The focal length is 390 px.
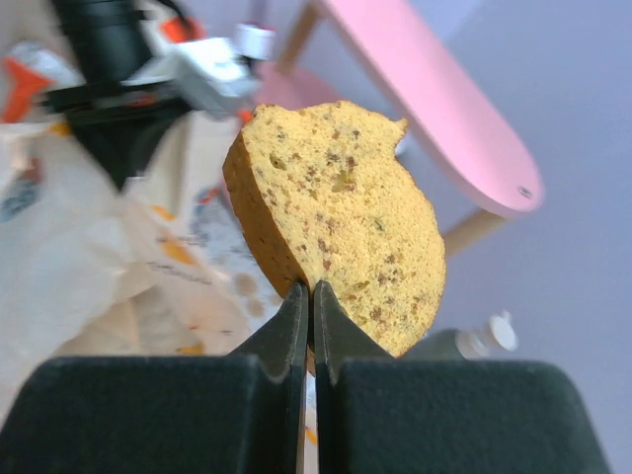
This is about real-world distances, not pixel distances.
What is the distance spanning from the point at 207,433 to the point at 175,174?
0.440 m

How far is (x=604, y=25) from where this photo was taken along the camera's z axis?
1.796 ft

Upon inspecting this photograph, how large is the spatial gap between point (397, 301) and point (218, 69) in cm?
17.9

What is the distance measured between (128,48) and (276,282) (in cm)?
21.8

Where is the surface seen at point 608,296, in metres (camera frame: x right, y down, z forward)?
(0.400, 0.076, 0.524)

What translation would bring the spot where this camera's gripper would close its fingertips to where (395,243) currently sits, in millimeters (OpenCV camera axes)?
(33, -18, 7)

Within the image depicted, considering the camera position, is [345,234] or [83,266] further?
[83,266]

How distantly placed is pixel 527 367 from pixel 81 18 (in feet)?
1.033

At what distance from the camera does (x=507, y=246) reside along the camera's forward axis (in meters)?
0.653

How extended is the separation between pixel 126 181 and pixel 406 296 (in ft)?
0.897

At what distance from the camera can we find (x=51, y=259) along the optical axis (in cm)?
35.2

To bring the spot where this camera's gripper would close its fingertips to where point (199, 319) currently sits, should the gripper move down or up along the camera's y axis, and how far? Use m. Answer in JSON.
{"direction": "down", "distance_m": 0.060}

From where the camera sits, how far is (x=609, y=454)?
1.677ft

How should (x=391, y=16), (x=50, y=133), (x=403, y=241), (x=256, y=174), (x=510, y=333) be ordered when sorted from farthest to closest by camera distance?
(x=510, y=333)
(x=391, y=16)
(x=50, y=133)
(x=403, y=241)
(x=256, y=174)

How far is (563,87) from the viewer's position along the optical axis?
0.591 m

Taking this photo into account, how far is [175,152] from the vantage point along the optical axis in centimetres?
42.2

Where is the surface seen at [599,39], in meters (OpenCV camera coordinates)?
(0.407, -0.289, 0.551)

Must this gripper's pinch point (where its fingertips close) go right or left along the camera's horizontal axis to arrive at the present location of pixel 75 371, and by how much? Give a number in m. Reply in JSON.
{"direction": "left", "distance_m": 0.019}

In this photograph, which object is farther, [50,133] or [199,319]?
[199,319]

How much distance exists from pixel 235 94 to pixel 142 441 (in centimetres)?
24.4

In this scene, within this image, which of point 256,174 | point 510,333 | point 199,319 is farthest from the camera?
point 510,333

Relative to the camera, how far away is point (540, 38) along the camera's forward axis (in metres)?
0.623

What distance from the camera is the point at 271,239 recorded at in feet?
0.451

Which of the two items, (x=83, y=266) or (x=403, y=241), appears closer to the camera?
(x=403, y=241)

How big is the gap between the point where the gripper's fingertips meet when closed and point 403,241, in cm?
4.3

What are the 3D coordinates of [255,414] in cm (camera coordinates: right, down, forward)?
(-0.6, 1.6, 3.7)

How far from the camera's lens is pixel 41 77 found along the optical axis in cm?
31.3
